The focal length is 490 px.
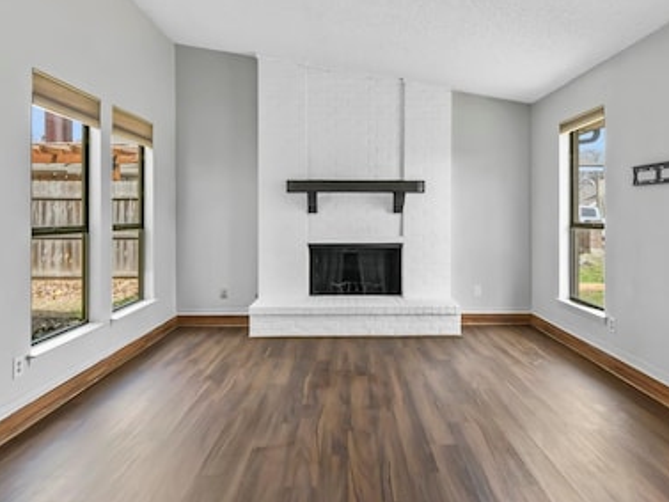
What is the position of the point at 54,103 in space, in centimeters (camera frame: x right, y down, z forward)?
(-184, -97, 325)

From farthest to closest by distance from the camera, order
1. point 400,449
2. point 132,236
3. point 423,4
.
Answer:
point 132,236, point 423,4, point 400,449

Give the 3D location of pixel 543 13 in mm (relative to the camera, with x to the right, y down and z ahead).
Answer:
(1414, -1605, 3183)

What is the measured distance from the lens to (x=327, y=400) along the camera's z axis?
3357 mm

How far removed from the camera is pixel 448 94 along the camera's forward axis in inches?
214

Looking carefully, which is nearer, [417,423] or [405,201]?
[417,423]

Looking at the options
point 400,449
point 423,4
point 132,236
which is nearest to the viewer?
point 400,449

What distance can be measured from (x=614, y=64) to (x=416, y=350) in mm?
2951

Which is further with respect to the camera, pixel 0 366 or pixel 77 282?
pixel 77 282

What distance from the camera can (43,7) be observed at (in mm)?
3035

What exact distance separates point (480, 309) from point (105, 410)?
402 centimetres

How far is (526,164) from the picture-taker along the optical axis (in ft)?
18.4

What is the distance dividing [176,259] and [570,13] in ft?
14.8

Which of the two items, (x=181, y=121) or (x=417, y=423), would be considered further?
(x=181, y=121)

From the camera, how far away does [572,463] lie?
242cm

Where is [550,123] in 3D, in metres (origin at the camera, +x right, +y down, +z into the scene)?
(2.30, -1.36, 5.05)

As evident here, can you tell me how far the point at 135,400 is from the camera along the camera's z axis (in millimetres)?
3389

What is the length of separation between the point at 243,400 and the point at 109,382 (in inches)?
45.2

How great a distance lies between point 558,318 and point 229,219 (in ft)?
12.2

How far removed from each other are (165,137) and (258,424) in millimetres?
3463

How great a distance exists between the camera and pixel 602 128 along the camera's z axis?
4235 millimetres

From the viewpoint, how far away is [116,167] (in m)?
4.66

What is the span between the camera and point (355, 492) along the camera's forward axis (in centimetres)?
220
